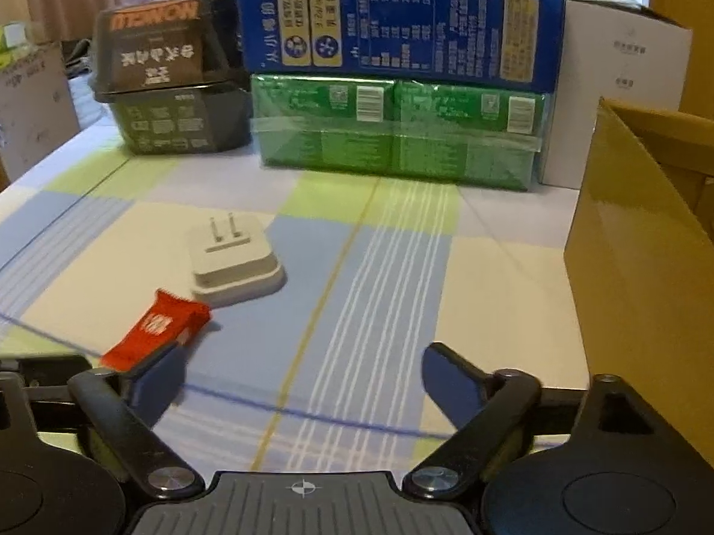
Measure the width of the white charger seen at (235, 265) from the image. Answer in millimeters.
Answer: 53 mm
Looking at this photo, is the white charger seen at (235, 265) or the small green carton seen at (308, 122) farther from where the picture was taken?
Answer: the small green carton
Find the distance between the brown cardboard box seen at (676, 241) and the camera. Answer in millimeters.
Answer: 133 mm
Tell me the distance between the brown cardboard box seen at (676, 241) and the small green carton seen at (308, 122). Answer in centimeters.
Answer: 31.7 cm
